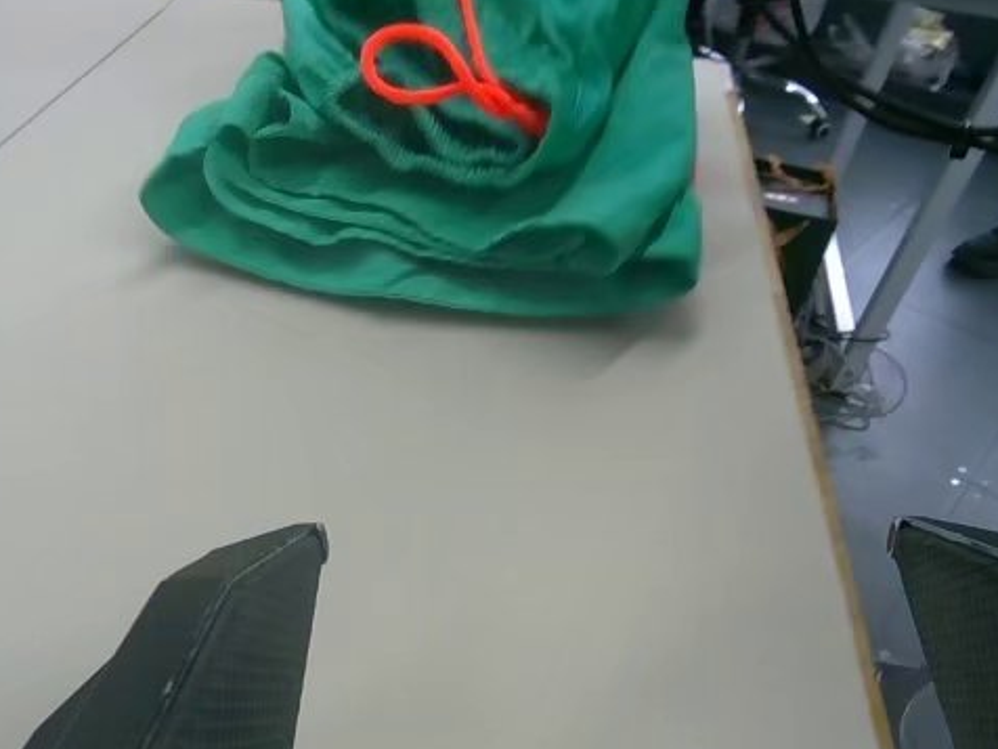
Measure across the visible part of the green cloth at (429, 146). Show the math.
Physical span ≈ 20.8 cm
Opposite edges: (170, 146), (695, 146)
Span in pixels = 695 - 170 = 525 px
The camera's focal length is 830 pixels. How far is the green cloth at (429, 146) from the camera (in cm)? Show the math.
Distance = focal length · physical span / span in pixels = 830 · 20.8 / 525 = 32.9 cm
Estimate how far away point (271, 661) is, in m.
0.081
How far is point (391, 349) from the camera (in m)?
0.311
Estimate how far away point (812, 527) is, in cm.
27.7
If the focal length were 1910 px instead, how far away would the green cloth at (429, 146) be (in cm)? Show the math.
Distance = focal length · physical span / span in pixels = 1910 · 20.8 / 525 = 75.7 cm
